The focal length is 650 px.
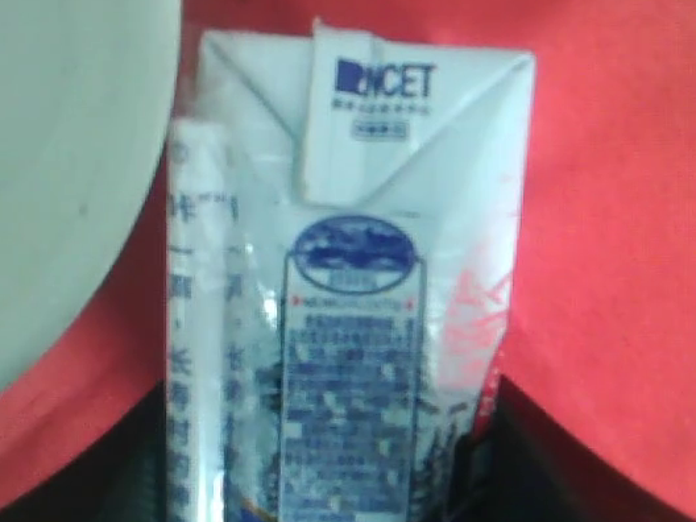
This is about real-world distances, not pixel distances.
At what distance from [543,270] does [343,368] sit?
6.5cm

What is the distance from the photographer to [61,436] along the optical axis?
137 millimetres

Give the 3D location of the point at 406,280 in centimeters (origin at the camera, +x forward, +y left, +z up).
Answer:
(8.6, -0.8, -0.3)

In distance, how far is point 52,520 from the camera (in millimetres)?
72

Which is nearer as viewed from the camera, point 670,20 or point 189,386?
point 189,386

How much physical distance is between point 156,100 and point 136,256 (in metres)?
0.060

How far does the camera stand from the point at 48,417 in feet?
0.445

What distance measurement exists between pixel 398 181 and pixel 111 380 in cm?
8.3

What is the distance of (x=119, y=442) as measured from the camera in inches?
3.39

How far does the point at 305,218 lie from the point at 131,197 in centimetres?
2.1

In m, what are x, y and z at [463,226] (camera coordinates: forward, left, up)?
(0.088, -0.016, 0.005)

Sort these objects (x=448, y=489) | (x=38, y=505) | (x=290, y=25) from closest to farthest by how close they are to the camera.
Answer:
(x=38, y=505) → (x=448, y=489) → (x=290, y=25)

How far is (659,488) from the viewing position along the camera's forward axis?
0.150 m

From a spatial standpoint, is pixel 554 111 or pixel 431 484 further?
pixel 554 111

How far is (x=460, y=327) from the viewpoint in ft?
0.295

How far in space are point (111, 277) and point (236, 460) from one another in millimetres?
56

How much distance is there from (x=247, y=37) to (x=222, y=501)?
0.061m

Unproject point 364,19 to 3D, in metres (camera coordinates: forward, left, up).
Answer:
(0.121, -0.003, 0.045)

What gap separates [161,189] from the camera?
0.123 m

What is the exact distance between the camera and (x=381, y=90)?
82mm

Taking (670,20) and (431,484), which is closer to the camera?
(431,484)

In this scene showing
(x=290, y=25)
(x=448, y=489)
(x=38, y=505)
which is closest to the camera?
(x=38, y=505)

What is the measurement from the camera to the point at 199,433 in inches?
3.51
